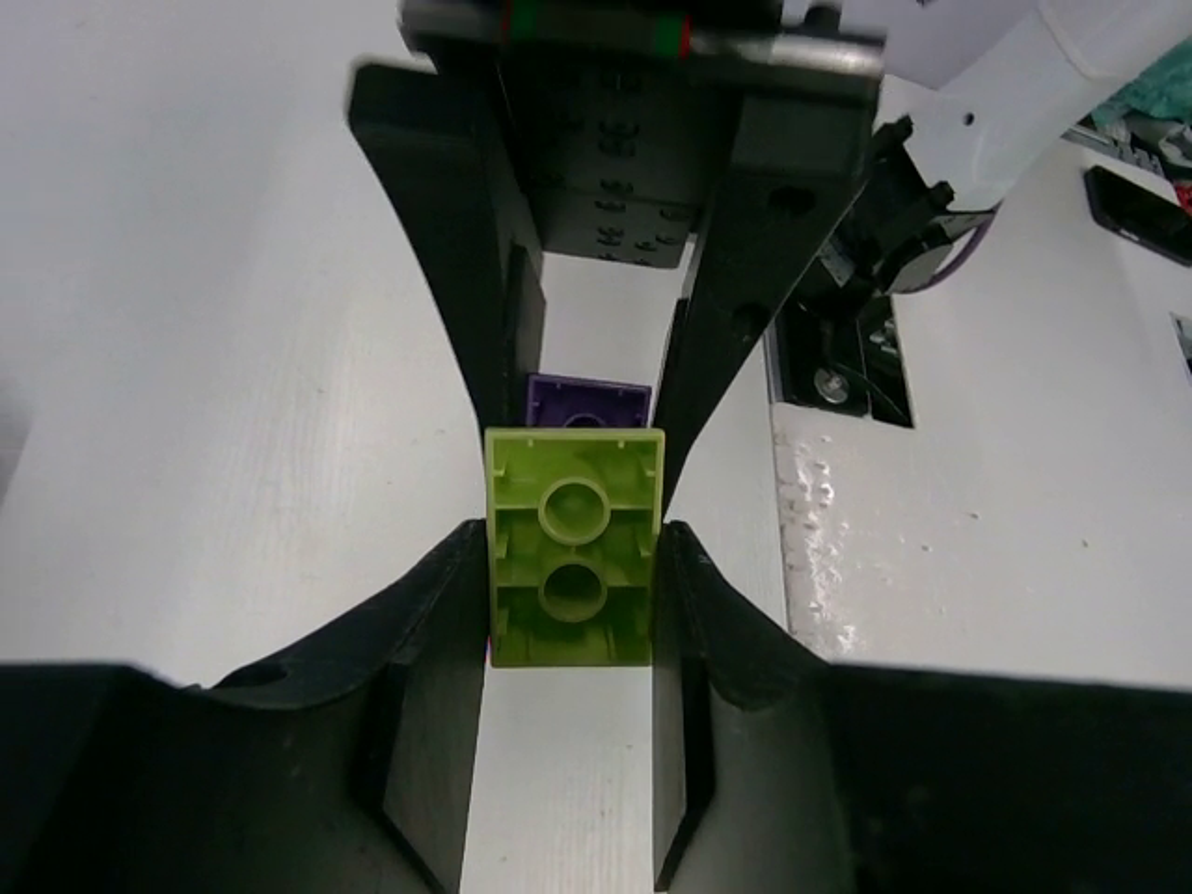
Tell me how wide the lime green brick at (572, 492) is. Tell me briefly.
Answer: About 0.029 metres, judging by the image.
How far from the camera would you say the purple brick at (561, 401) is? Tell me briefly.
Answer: The depth is 0.168 metres.
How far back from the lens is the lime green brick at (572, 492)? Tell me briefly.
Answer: Estimated at 0.130 metres.
